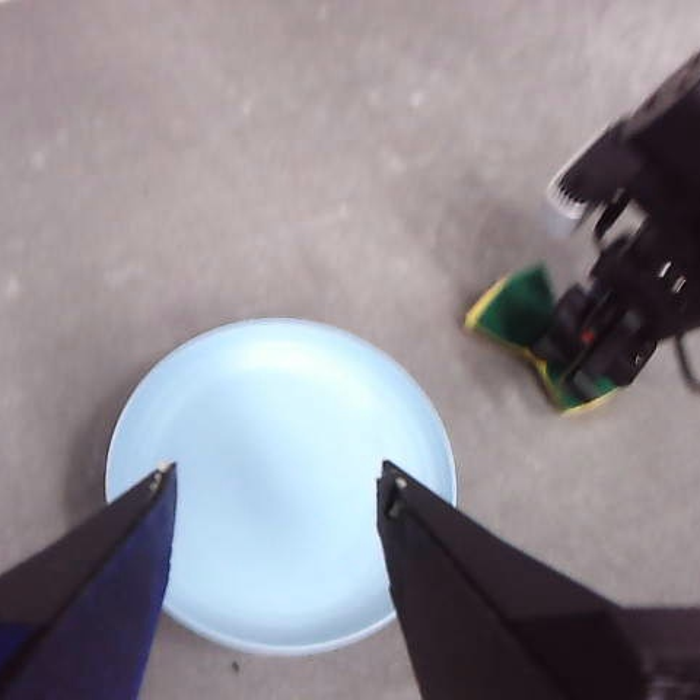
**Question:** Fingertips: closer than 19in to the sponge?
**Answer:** yes

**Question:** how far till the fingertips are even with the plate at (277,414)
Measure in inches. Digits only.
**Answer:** 10.5

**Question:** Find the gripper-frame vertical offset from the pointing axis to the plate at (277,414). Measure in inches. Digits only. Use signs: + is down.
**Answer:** 4.5

